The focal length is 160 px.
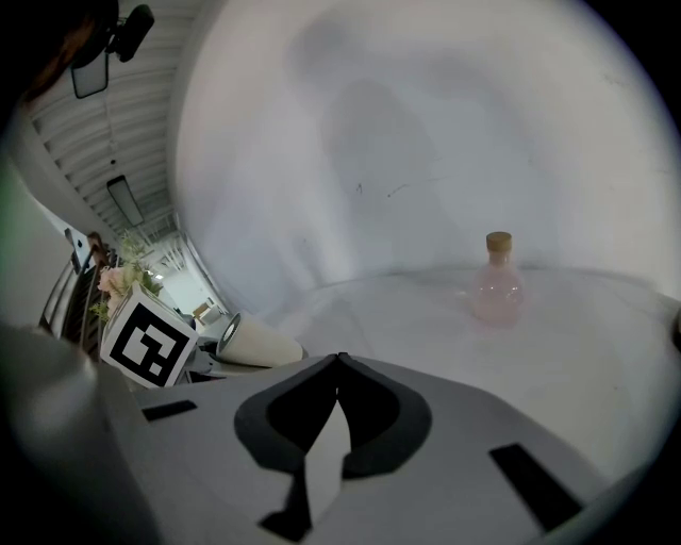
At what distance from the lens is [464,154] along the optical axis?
186mm

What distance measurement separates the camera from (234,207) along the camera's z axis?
2.092ft

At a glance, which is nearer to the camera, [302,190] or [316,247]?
[302,190]

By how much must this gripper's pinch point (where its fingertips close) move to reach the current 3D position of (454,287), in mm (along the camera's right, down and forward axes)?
(209, -27, 141)

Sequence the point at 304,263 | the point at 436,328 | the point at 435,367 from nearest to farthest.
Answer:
the point at 435,367
the point at 436,328
the point at 304,263

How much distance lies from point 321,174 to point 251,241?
0.530m

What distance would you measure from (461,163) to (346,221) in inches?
10.56

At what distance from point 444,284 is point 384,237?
0.161 metres

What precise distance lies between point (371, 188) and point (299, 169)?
0.204 metres

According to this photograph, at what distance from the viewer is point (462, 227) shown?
249 mm

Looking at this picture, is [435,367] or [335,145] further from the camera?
[335,145]

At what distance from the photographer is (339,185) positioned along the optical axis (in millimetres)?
339

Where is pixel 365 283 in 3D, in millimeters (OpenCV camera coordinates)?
(64, 26, 402)

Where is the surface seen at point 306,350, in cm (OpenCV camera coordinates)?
(-6.0, 14.1, 27.2)

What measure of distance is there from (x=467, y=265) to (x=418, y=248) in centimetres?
10.8

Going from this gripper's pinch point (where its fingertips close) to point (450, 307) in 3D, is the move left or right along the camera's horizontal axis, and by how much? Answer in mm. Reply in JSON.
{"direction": "right", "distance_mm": 179}

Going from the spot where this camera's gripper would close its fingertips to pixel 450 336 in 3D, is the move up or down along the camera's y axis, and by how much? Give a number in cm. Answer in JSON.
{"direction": "down", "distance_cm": 3.1}

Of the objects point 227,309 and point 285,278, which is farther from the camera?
point 227,309

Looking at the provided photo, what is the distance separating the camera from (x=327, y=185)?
35.5cm

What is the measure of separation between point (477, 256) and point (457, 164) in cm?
17.3

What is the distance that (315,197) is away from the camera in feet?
1.283

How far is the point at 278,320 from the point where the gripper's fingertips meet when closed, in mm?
365

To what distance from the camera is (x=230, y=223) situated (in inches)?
29.32

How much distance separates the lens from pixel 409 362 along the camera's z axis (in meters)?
0.177

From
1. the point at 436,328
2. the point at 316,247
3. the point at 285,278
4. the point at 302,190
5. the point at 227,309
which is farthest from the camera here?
the point at 227,309

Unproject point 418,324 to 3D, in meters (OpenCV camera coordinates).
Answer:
(0.118, 0.076, 0.221)

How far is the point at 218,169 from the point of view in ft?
1.836
